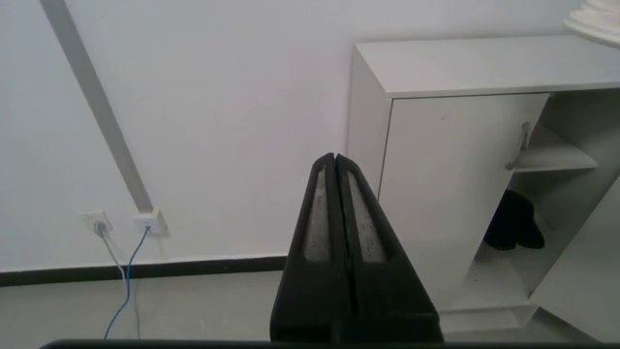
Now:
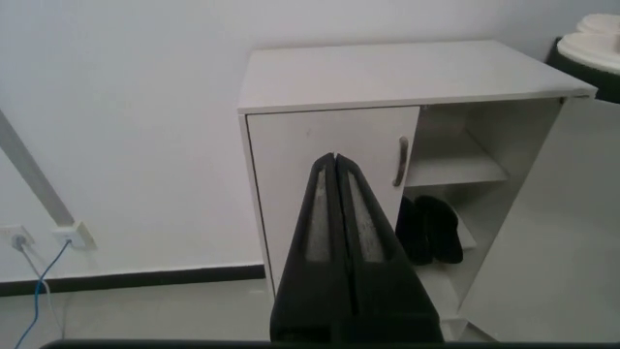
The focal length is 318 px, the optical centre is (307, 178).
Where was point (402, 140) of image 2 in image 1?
[525, 125]
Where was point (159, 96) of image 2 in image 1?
[256, 86]
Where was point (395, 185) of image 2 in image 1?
[508, 169]
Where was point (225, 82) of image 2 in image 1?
[321, 73]
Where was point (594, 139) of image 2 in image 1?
out of view
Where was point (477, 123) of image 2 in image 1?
[557, 114]
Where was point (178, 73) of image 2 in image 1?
[279, 63]
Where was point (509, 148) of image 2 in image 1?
[601, 137]
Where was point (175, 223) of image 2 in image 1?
[250, 211]
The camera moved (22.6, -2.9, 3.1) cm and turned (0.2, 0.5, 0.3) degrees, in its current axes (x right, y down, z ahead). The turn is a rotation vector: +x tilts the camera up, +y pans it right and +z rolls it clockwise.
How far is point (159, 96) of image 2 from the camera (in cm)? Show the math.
In image 1: (256, 86)
Lens distortion: small
Without the rotation = (256, 86) rotated by (-0.2, -0.5, -0.3) degrees = (253, 87)
Shift in x = 253 - 159 = 94 px
Pixels from centre = 253 - 307 = -54 px
Depth = (focal length * move right - pixels from centre * move ahead) / shift = (318 * 22.6 - (-54) * 3.1) / 94 = (7186.8 - (-167.4)) / 94 = 7354.2 / 94 = 78.2 cm
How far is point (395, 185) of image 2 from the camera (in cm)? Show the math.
In image 1: (508, 169)
Lens distortion: small
Without the rotation = (508, 169) rotated by (-0.2, -0.5, -0.3) degrees = (504, 169)
Shift in x = 504 - 395 = 109 px
Pixels from centre = 504 - 307 = 197 px
Depth = (focal length * move right - pixels from centre * move ahead) / shift = (318 * 22.6 - 197 * 3.1) / 109 = (7186.8 - 610.7) / 109 = 6576.1 / 109 = 60.3 cm
